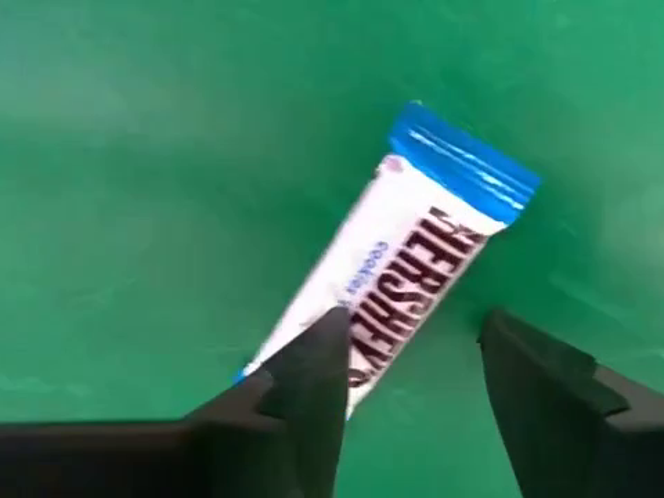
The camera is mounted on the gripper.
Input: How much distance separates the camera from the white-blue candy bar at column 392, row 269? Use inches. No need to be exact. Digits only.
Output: 4
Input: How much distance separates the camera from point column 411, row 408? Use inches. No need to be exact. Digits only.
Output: 5
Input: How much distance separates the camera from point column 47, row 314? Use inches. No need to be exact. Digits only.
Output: 6
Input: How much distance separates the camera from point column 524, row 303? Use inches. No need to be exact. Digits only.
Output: 4
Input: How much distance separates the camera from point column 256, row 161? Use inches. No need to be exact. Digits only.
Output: 5
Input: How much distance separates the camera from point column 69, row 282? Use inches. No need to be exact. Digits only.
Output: 5
